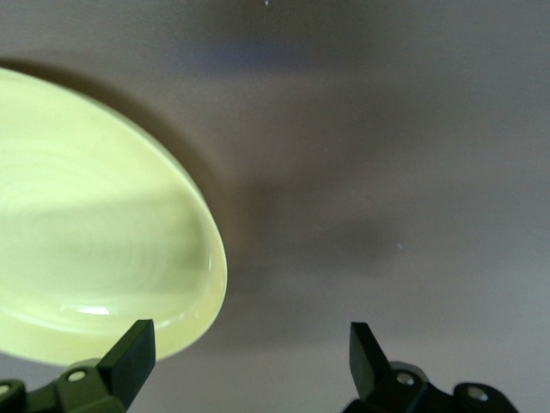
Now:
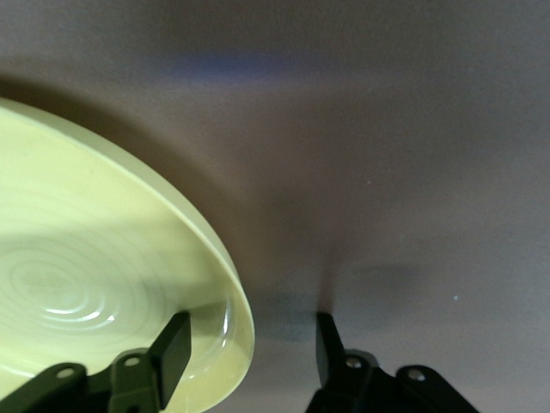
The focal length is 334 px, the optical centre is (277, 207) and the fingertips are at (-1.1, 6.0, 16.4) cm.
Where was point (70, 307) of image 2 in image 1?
[78, 261]
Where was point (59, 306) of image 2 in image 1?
[70, 259]
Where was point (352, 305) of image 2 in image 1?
[321, 256]
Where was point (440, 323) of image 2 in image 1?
[390, 270]
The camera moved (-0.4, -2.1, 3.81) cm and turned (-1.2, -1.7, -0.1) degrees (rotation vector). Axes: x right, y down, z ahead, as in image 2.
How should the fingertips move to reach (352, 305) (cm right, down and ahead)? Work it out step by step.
Match in image 1: (321, 256)
Lens distortion: small
Corrected for the turn = (321, 256) rotated by (1.2, 1.7, 0.1) degrees = (331, 249)
Shift in y = 249 − 305 = -56 px
Pixels from centre = 249 − 207 = 42 px
Depth = (focal length × move down − pixels from centre × move ahead) / shift = (334 × (-2.1) − 42 × 3.81) / (-56) = (-701.4 − 160.02) / (-56) = -861.42 / (-56) = 15.4 cm
Right of the camera = (x − centre x) × depth / focal length = (352 − 277) × 15.4 / 334 = 3.5 cm
Down from the camera = (y − centre y) × depth / focal length = (305 − 207) × 15.4 / 334 = 4.5 cm
Offset = (right, down, depth) − fingertips = (3.5, 4.5, 15.4) − (-1.1, 6.0, 16.4) = (4.6, -1.5, -1.0) cm
Between the fingers? maybe
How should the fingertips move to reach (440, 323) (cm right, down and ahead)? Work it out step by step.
Match in image 1: (390, 270)
Lens distortion: small
Corrected for the turn = (390, 270) rotated by (1.2, 1.7, 0.1) degrees = (401, 264)
Shift in y = 264 − 323 = -59 px
Pixels from centre = 264 − 207 = 57 px
Depth = (focal length × move down − pixels from centre × move ahead) / shift = (334 × (-2.1) − 57 × 3.81) / (-59) = (-701.4 − 217.17) / (-59) = -918.57 / (-59) = 15.6 cm
Right of the camera = (x − centre x) × depth / focal length = (440 − 277) × 15.6 / 334 = 7.6 cm
Down from the camera = (y − centre y) × depth / focal length = (323 − 207) × 15.6 / 334 = 5.4 cm
Offset = (right, down, depth) − fingertips = (7.6, 5.4, 15.6) − (-1.1, 6.0, 16.4) = (8.7, -0.6, -0.8) cm
Between the fingers? no
